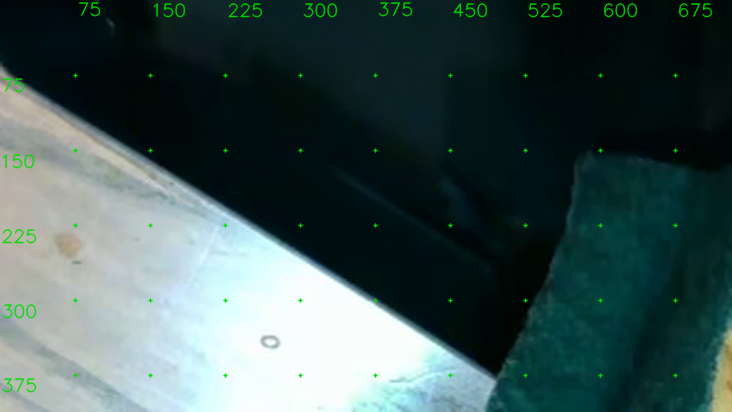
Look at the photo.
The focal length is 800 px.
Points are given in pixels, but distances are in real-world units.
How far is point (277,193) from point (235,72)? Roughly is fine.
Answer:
3 cm
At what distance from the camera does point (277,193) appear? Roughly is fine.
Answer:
20 cm
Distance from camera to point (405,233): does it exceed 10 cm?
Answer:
yes
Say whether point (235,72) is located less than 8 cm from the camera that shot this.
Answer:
no
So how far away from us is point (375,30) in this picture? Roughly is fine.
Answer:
19 cm
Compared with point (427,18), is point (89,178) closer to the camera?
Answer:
no
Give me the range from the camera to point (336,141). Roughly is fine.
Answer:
20 cm
